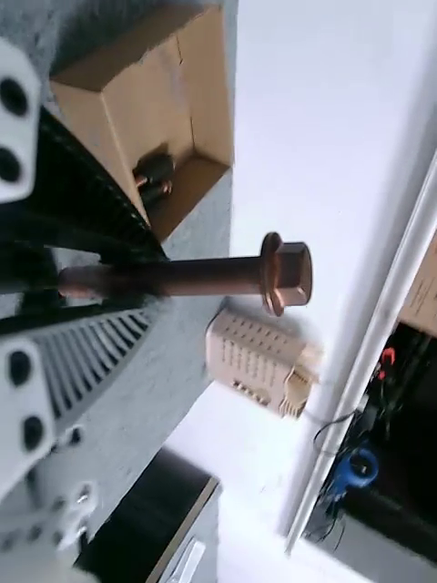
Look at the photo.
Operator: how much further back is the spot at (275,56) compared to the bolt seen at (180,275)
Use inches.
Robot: 14.0 inches.
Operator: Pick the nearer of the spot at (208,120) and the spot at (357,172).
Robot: The spot at (208,120).
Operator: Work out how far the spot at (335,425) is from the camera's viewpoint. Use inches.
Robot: 30.3 inches.
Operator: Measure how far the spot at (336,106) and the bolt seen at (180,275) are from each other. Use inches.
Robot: 17.2 inches.
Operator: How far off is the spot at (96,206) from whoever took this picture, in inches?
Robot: 3.9 inches.
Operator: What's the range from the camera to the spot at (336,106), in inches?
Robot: 18.6 inches.
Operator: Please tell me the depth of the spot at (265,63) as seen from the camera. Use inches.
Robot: 19.0 inches.
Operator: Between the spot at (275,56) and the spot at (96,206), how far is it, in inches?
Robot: 18.0 inches.
